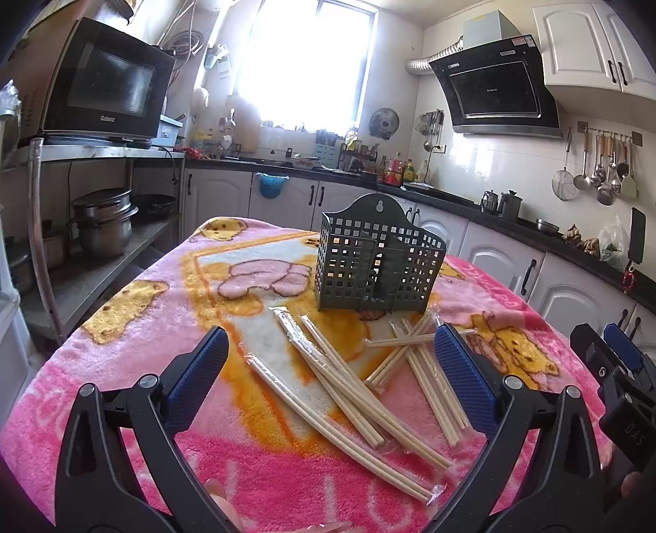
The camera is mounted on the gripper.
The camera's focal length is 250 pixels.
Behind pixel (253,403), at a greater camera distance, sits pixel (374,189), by 1.46 m.
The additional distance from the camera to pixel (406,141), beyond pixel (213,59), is 0.83 m.
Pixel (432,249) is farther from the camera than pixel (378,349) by 0.06 m.
